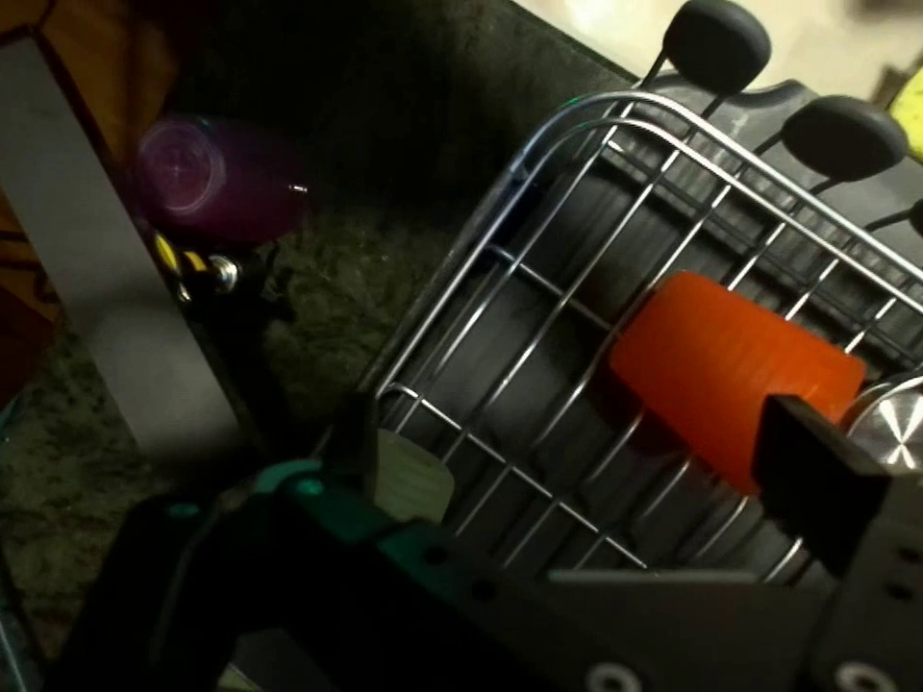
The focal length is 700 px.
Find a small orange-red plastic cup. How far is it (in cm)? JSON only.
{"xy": [710, 354], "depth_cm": 29.3}
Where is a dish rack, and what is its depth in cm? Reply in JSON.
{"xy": [633, 198], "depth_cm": 36.2}
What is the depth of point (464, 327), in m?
0.386
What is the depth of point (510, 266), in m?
0.370
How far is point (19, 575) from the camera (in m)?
0.515
